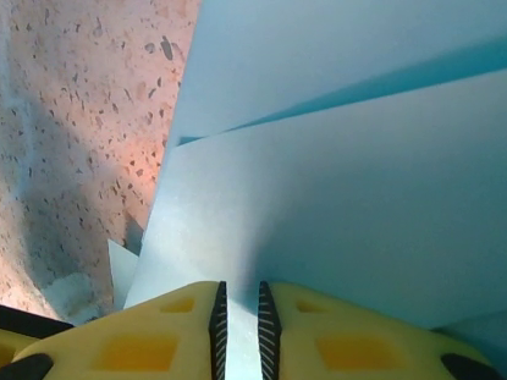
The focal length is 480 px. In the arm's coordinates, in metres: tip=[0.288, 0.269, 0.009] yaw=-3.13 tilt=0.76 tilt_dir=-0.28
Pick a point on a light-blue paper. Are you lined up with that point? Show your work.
Light-blue paper: pixel (397, 143)
Spot straight below the gripper: (257, 296)
Error right in the picture ~ 0.026 m
Error up in the picture ~ 0.037 m
Picture right, in the arm's axes = (cos(yaw), sin(yaw)) = (cos(-3.13), sin(-3.13)) = (-1.000, -0.012)
Picture up, in the arm's axes = (-sin(yaw), cos(yaw)) = (0.012, -1.000)
Move = error right * picture right + error up * picture up = 0.026 * (-1.000, -0.012) + 0.037 * (0.012, -1.000) = (-0.026, -0.037) m
Target = tip + move = (0.288, 0.269) + (-0.026, -0.037) = (0.262, 0.232) m
Length of the move = sqrt((-0.026)**2 + (-0.037)**2) = 0.045 m
Lined up (within 0.02 m)? 0.045 >= 0.02, so no
